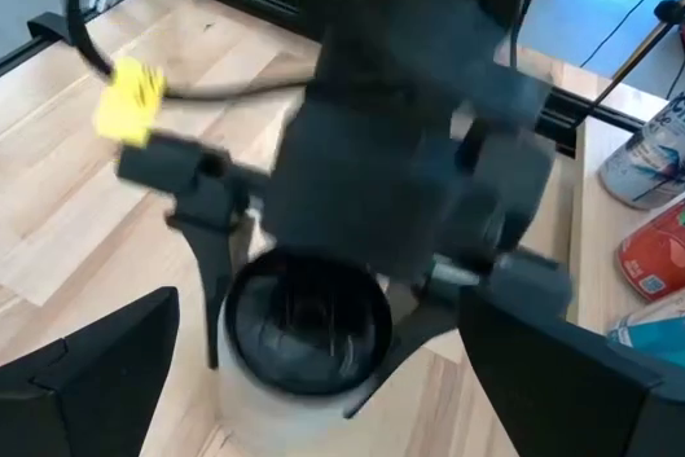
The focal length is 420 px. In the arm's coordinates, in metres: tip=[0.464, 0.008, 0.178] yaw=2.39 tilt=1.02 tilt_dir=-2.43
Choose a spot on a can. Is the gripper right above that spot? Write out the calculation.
Can: at (650, 170)
Going straight down, the gripper lands at: (284, 372)
Offset right in the image ≈ 0.296 m
Offset up in the image ≈ 0.183 m
Image right, in the arm's axes = (cos(yaw), sin(yaw)) = (cos(2.39), sin(2.39)) = (-0.731, 0.683)
Image up, in the arm's axes = (-sin(yaw), cos(yaw)) = (-0.683, -0.731)
Move = offset right × image right + offset up × image up = 0.296 × (-0.731, 0.683) + 0.183 × (-0.683, -0.731) = (-0.341, 0.068) m
Goal = tip + move = (0.464, 0.008) + (-0.341, 0.068) = (0.123, 0.076) m
Length of the move = √((-0.341)² + 0.068²) = 0.348 m
Lined up (within 0.02 m)? 0.348 ≥ 0.02, so no
